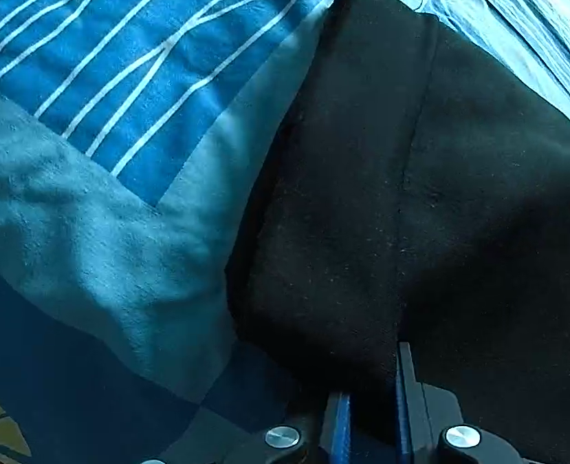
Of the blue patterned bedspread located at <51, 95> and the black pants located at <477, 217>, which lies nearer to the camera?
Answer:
blue patterned bedspread
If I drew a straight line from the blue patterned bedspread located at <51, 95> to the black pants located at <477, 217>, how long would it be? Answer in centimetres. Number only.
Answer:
14.4
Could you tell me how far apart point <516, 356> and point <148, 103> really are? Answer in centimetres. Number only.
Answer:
15.3
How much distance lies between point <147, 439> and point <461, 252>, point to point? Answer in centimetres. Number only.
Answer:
11.6
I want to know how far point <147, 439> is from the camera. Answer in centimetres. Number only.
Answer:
11.1
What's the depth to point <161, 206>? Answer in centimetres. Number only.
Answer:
11.7
